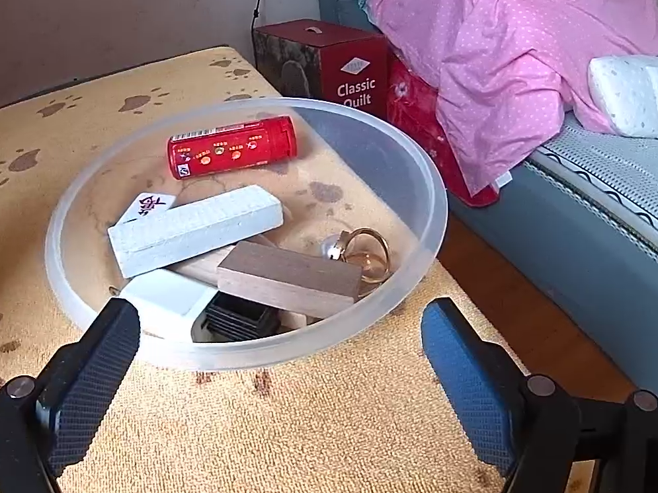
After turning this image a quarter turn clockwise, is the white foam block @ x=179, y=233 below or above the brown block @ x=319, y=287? above
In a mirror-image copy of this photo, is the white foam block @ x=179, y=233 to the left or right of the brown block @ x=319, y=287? right
